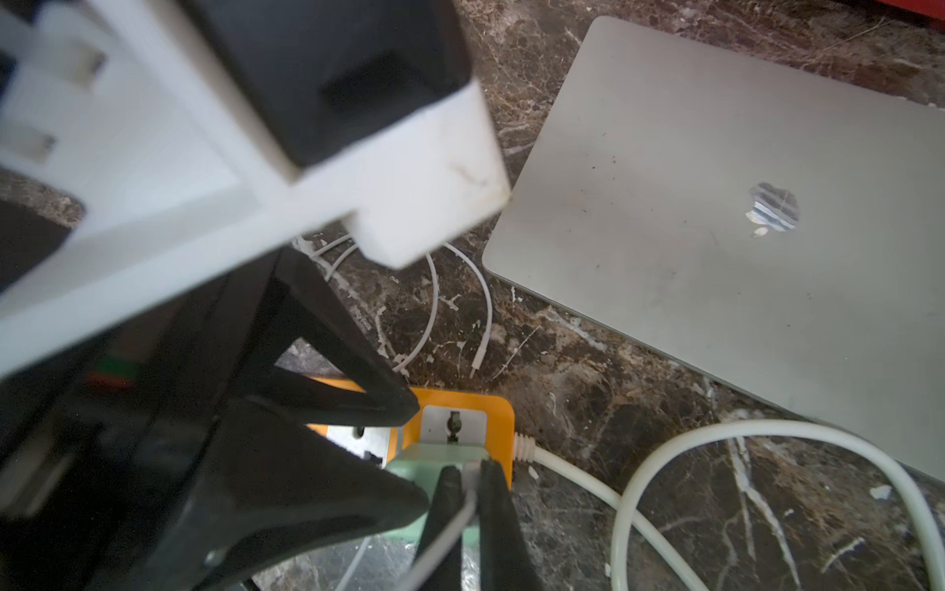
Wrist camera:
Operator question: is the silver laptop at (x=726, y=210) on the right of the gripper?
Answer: yes
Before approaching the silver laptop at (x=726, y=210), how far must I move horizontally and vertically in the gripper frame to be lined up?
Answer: You'd move 16 centimetres to the right and 4 centimetres up.
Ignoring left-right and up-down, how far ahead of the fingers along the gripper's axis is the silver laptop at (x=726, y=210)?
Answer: Something like 14 centimetres.
